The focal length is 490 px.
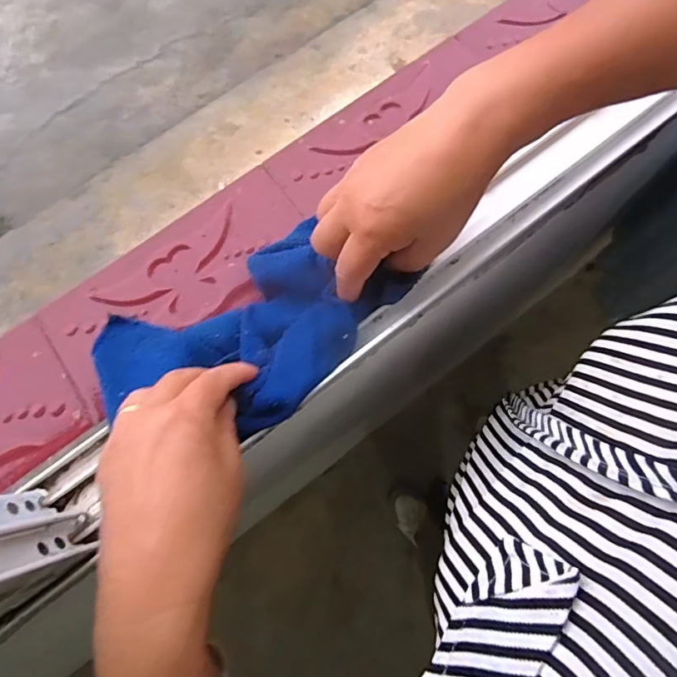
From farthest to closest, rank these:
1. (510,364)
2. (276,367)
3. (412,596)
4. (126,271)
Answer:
(510,364) > (412,596) > (126,271) > (276,367)

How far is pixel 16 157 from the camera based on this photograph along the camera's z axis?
5.335 ft

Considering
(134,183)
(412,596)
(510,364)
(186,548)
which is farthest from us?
(134,183)

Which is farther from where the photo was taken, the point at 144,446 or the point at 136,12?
the point at 136,12

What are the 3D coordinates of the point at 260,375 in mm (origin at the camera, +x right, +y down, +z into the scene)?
(-48, 22, 311)

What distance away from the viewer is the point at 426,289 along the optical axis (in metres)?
0.338

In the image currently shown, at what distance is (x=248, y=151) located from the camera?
5.078 feet

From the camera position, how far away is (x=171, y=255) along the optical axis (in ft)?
1.212

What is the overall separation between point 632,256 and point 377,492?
2.830 feet

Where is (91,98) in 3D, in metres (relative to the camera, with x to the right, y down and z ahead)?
(-0.830, -0.813, 1.640)

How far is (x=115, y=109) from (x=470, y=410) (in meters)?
1.513

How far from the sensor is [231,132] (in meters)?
1.532

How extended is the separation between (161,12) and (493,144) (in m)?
1.898

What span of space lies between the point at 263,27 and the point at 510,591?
6.091 feet

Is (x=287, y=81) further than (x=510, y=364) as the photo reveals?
Yes

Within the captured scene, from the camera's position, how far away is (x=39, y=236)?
4.889 feet

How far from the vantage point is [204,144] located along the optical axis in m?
1.527

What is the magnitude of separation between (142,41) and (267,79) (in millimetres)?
470

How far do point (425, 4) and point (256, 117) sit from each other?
0.723m

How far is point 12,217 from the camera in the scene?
158.6 centimetres

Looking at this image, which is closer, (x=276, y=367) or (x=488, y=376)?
(x=276, y=367)

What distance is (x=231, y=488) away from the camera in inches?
10.05

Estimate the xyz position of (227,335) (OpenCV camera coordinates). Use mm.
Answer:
(-73, -3, 332)
